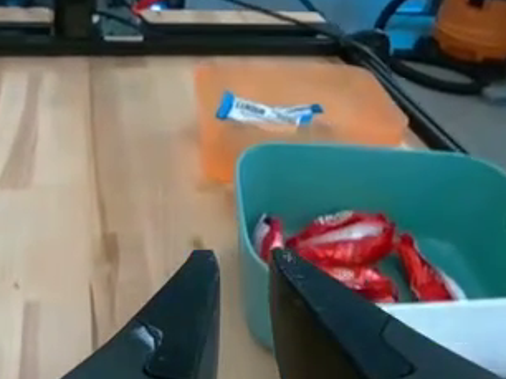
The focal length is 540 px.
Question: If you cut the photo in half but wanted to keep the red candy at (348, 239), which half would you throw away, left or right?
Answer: left

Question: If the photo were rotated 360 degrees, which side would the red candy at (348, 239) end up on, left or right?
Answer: right

